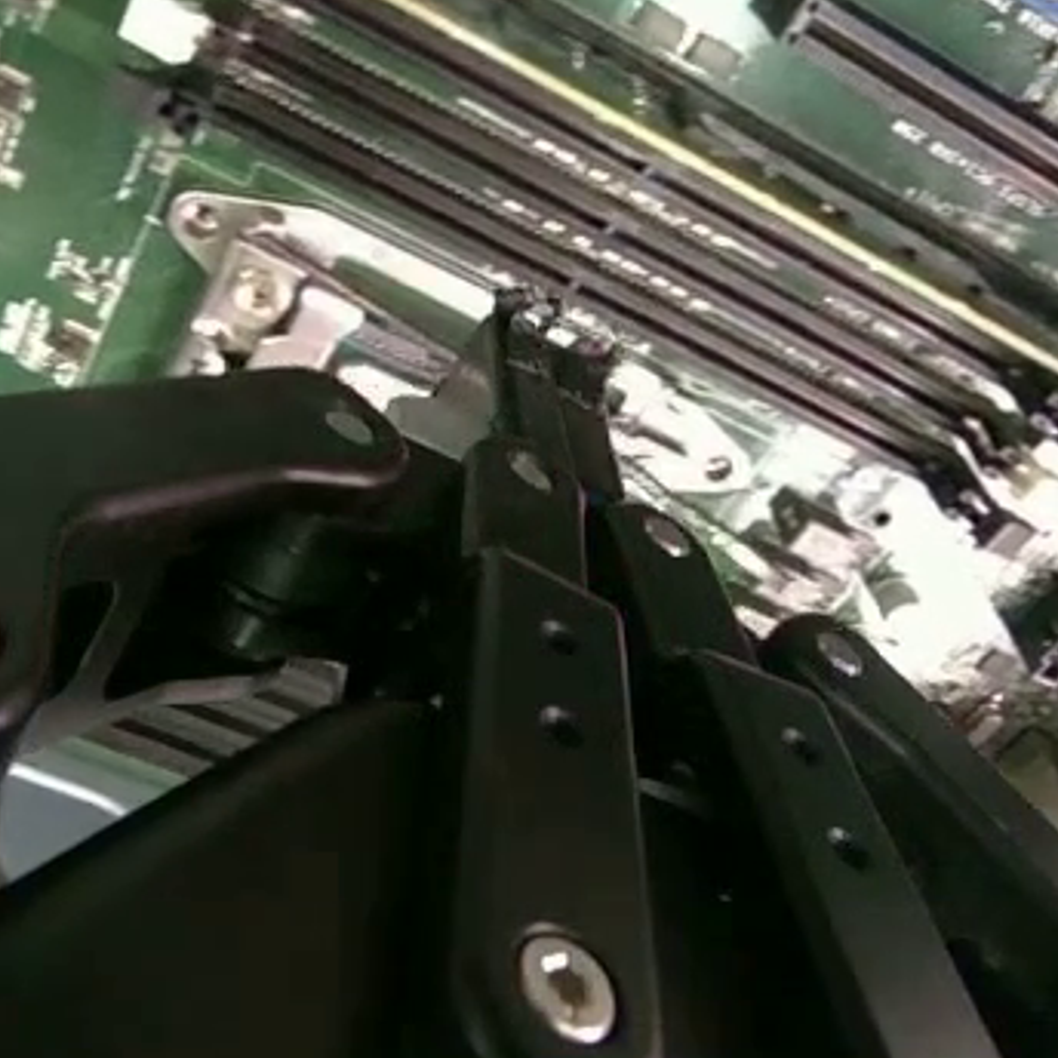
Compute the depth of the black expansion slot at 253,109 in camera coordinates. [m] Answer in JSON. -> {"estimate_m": 0.170}
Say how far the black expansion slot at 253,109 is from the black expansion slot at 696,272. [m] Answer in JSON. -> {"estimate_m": 0.070}
